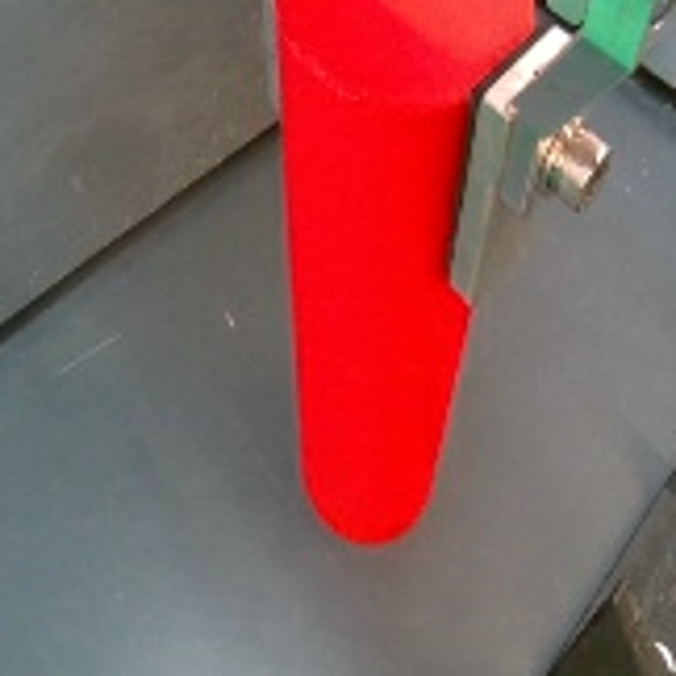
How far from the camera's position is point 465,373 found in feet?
0.863

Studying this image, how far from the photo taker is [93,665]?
216 millimetres

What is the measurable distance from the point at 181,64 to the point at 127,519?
15.0 cm

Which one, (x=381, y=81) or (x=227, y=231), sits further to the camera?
(x=227, y=231)

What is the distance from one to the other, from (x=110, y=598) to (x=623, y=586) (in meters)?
0.163

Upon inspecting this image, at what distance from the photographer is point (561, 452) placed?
24.8cm

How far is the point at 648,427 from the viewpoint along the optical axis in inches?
9.94

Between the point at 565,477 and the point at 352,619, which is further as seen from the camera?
the point at 565,477

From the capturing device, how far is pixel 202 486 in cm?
24.2

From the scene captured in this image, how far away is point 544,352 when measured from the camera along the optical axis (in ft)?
0.877

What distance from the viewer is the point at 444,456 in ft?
0.812

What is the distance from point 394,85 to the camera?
0.110 meters

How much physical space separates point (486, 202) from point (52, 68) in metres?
0.217

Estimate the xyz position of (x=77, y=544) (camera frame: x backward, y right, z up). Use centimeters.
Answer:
(-23.3, -9.2, -5.4)

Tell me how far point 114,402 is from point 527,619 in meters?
0.164

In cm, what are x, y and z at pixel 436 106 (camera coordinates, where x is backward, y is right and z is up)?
(-10.9, 1.7, 2.9)

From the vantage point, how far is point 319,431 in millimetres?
191

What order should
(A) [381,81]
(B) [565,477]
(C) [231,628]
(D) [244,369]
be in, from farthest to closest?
(D) [244,369] → (B) [565,477] → (C) [231,628] → (A) [381,81]

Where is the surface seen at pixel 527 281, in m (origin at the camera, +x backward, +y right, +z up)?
(-0.283, 0.083, 0.019)

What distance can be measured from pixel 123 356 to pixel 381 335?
15.3 centimetres

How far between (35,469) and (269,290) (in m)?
0.104

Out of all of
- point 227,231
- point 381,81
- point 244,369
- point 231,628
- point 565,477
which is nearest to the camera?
point 381,81

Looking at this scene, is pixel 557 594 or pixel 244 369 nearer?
pixel 557 594
